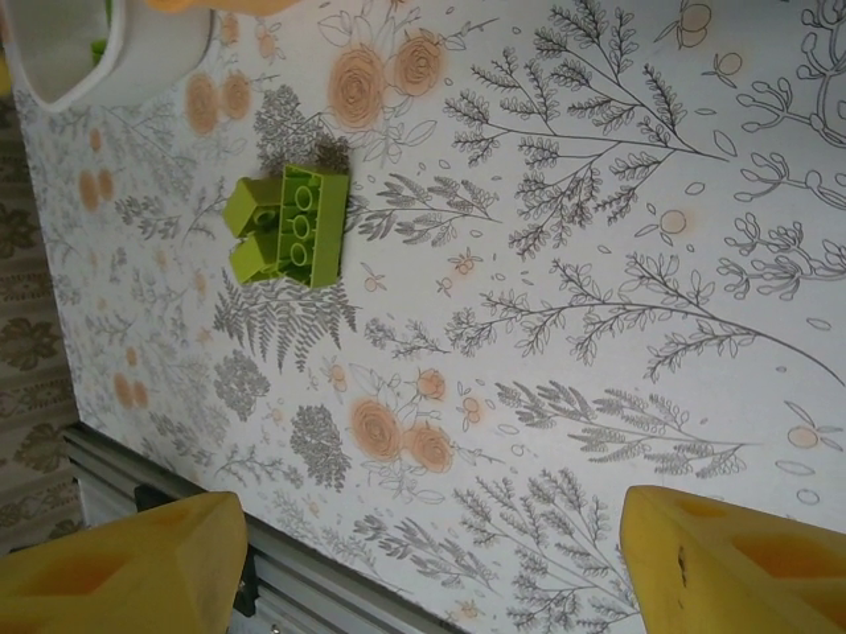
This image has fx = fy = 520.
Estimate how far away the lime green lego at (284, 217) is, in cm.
29.5
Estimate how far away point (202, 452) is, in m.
0.457
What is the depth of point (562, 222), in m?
0.219
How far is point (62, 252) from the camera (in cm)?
55.7
